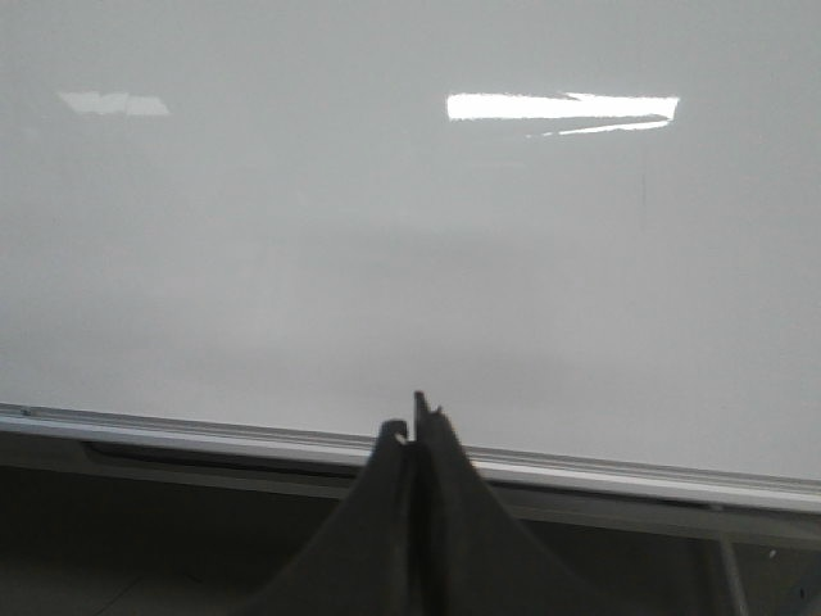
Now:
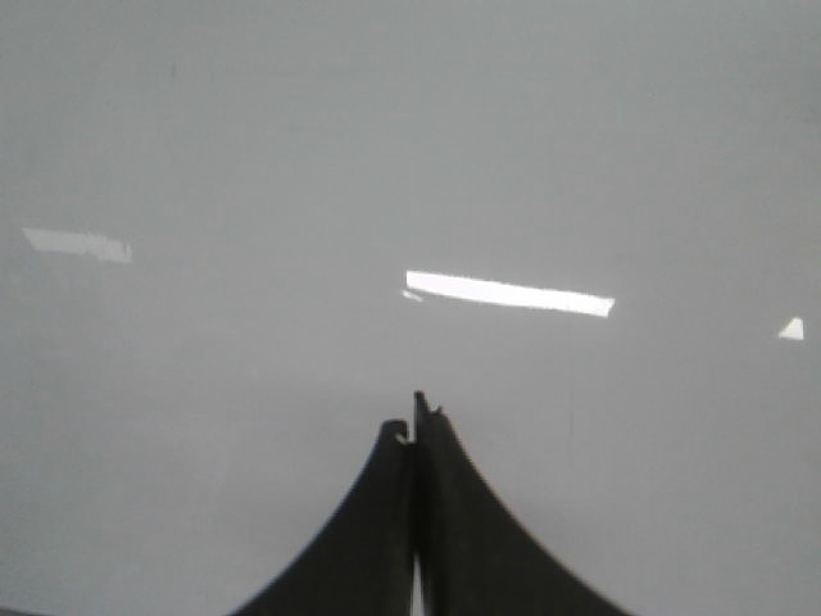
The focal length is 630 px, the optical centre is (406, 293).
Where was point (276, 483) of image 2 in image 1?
[330, 283]
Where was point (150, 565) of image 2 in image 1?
[220, 371]
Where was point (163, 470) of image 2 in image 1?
[215, 280]
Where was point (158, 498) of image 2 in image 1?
[215, 308]
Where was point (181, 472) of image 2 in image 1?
[233, 281]
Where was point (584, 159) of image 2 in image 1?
out of view
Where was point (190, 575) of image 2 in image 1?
[260, 378]
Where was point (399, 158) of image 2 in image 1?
out of view
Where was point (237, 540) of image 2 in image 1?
[300, 342]
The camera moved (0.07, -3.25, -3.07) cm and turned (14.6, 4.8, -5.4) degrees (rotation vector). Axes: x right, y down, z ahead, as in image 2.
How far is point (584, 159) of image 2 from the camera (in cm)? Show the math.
Same point in image 1: out of view, so can't triangulate
Estimated depth ~ 36.8 cm
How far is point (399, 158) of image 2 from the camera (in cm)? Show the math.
Same point in image 1: out of view, so can't triangulate
Estimated depth ~ 37.7 cm
